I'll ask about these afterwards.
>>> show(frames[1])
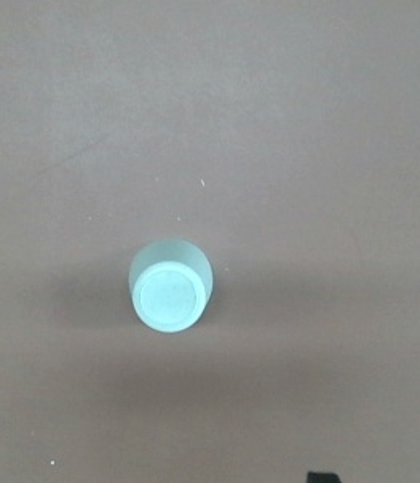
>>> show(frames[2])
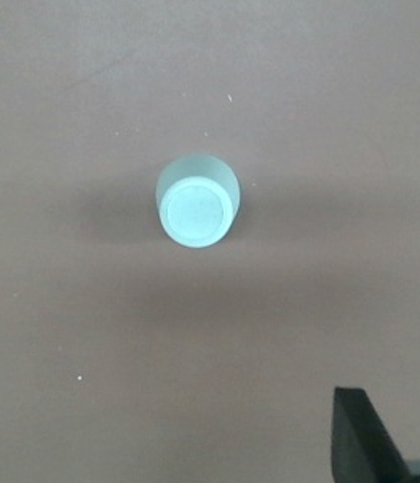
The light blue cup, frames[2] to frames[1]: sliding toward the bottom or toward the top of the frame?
toward the bottom
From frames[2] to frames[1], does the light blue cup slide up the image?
no
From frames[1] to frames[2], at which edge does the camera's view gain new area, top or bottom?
bottom
